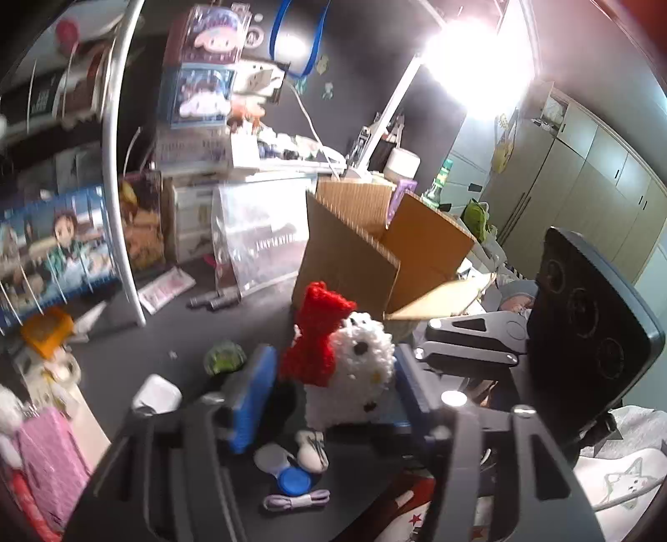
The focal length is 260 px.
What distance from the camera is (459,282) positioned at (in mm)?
285

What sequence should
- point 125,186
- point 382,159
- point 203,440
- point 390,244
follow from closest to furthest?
point 203,440 → point 125,186 → point 390,244 → point 382,159

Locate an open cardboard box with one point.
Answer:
(383, 250)

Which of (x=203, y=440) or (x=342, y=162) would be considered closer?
(x=203, y=440)

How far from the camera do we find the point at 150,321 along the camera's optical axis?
0.262 meters

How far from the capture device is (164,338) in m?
0.254

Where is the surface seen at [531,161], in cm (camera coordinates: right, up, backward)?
(198.4, 120.5, -175.6)

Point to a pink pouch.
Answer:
(50, 462)

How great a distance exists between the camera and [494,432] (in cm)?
6.2

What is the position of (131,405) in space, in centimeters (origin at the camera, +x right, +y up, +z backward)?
(-20.7, -12.7, -17.9)

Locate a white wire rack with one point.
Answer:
(112, 187)

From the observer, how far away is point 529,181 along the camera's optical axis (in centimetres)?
184.8

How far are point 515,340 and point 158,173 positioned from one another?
1.293ft

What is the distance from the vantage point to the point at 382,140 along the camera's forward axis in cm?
63.3

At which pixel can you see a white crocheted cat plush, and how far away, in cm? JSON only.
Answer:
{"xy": [354, 375], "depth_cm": 10.4}

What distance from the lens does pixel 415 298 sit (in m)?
0.377

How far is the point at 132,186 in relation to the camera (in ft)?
0.740

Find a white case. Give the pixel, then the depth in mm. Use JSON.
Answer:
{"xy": [158, 394], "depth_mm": 190}

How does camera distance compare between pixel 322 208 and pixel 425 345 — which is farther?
pixel 322 208

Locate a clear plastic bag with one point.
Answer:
(258, 233)

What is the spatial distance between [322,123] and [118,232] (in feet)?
1.755

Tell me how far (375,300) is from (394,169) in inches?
21.65

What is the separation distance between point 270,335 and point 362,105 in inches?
24.70
